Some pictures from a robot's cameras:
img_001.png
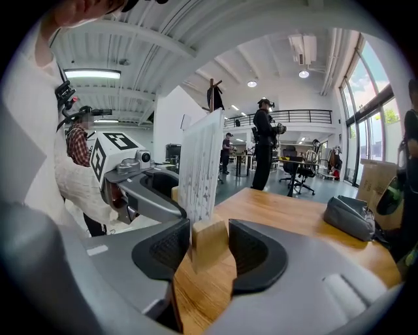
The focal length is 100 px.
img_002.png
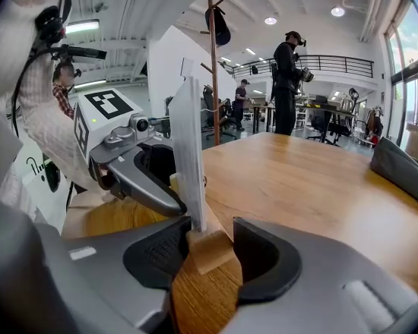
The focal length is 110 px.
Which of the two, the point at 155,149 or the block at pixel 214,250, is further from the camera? The point at 155,149.
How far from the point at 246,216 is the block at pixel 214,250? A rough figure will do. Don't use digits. Eight centimetres.
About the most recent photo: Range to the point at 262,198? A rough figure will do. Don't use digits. Nineteen centimetres.
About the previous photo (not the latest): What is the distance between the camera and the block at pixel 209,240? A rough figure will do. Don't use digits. Nine centimetres.
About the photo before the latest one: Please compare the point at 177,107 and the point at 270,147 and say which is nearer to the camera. The point at 270,147.
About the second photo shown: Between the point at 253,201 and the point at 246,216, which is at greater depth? The point at 253,201.
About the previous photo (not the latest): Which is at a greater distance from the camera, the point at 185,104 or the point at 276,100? The point at 276,100.
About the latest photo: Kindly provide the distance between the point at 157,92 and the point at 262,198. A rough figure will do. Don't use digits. Three hundred one centimetres.
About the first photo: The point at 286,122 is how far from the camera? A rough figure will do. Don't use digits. Four hundred fifty-four centimetres.
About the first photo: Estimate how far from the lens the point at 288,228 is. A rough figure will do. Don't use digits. Thirty-four centimetres.
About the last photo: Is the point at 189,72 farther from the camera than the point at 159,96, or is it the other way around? The point at 159,96.
